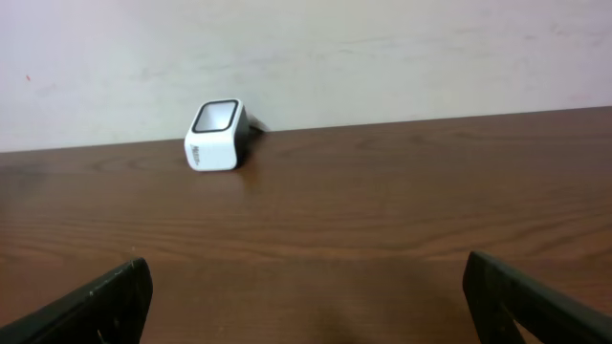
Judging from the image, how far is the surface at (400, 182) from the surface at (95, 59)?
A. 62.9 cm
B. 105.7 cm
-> A
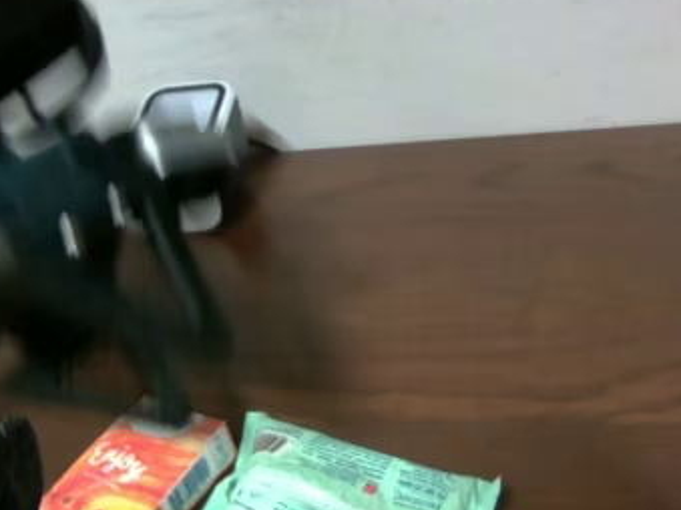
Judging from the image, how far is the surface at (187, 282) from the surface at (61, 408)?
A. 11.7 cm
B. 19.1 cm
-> B
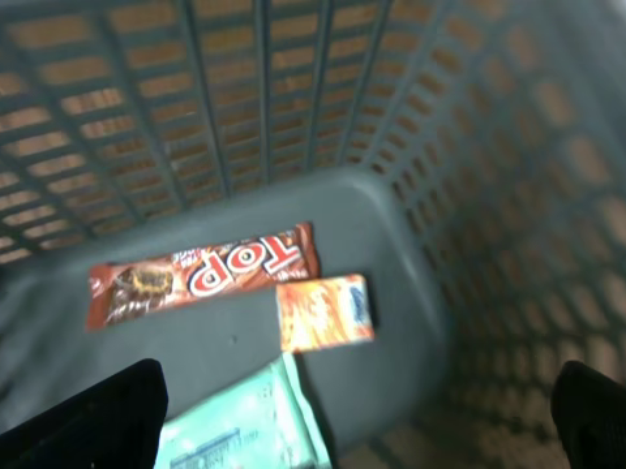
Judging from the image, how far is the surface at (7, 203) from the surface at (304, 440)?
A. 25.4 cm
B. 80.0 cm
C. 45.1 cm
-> A
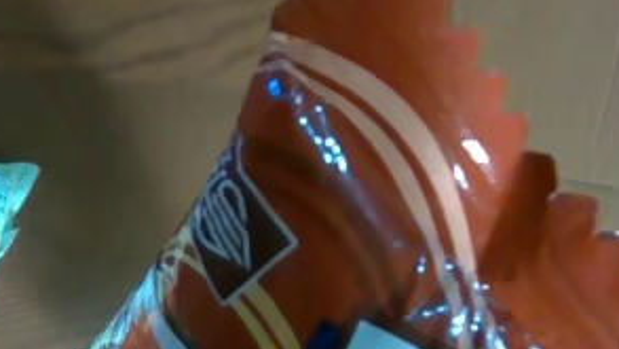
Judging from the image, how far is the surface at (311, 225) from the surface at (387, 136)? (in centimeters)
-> 1.2 cm.
